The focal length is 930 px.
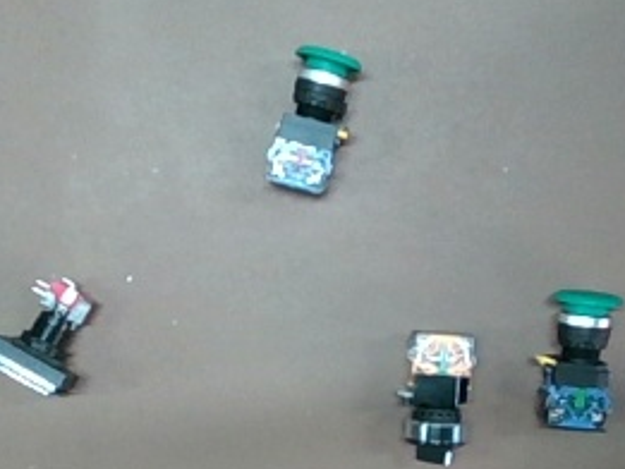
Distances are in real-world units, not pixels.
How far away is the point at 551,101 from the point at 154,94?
22.9cm

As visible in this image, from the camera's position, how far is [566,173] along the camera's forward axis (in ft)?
1.806

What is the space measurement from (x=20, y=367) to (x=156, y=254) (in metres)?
0.104

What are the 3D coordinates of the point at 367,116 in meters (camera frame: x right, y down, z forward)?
(0.031, -0.067, 0.554)

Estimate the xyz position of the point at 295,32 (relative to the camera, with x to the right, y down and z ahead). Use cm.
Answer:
(-1.0, -11.5, 55.7)

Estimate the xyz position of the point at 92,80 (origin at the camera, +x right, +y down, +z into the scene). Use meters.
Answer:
(-0.130, -0.090, 0.558)

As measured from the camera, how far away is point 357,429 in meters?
0.548

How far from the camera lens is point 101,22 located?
560 mm

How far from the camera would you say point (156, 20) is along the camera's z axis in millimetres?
559

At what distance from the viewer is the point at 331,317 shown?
55.1 centimetres

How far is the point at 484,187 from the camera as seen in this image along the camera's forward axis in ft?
1.808

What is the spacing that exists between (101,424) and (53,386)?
0.142 feet

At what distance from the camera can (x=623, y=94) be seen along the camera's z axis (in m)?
0.551

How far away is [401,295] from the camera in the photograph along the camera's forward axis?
21.65 inches

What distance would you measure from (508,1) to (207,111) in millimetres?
183

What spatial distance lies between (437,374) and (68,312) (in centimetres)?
21.7

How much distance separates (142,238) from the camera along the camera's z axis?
55.5cm

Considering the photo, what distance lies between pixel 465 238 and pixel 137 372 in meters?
0.210
